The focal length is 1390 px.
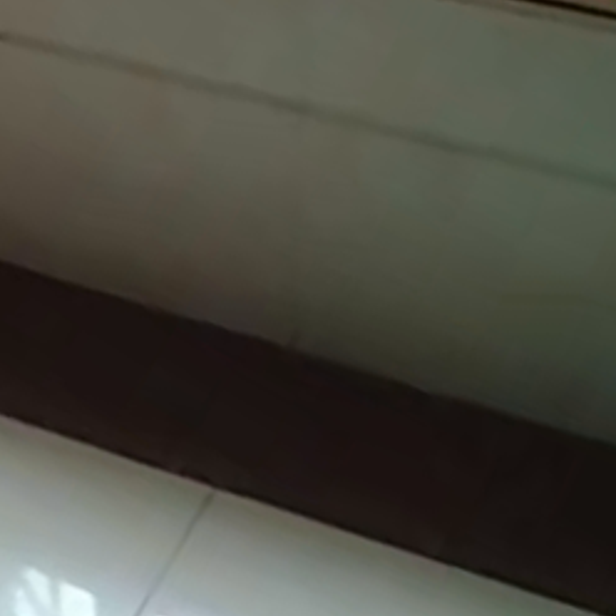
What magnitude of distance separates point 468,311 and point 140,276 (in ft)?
1.27

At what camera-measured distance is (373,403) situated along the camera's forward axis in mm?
1486

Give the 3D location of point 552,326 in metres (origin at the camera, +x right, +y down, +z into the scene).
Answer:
(0.237, 0.017, 1.367)

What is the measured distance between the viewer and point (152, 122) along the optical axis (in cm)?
141.5

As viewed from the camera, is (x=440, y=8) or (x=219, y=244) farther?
(x=219, y=244)

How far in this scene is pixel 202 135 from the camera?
139.1 cm

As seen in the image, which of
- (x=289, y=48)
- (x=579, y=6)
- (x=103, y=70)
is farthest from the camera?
(x=103, y=70)

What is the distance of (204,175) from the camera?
1429 millimetres

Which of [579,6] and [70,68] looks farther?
[70,68]

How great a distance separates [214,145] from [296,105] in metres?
0.13

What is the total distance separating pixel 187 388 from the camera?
1474mm

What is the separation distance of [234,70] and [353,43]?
0.467 ft

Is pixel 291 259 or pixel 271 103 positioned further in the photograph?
pixel 291 259

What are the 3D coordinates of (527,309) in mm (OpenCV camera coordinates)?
(214, 0, 1370)

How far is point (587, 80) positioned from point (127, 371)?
59.4 cm

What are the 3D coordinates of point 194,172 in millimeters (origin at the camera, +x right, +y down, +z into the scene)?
(-117, -140, 1437)

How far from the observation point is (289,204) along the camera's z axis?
141.0cm

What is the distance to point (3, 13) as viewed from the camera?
55.00 inches

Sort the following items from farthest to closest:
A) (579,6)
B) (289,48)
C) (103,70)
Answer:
(103,70), (289,48), (579,6)

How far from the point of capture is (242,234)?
1.47 m

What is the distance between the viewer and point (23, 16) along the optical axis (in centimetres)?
139.4

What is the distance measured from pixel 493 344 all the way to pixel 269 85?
348mm

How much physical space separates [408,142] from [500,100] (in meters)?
0.10
